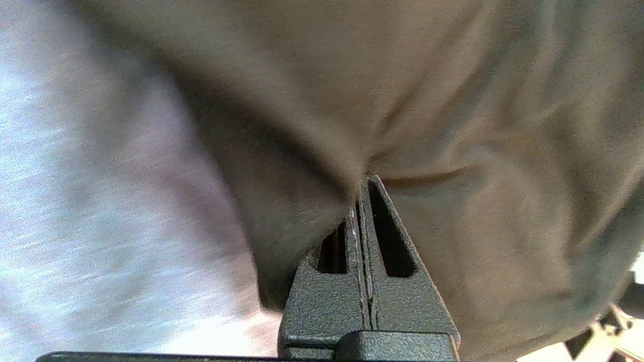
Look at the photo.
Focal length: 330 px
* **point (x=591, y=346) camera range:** 0.403 m
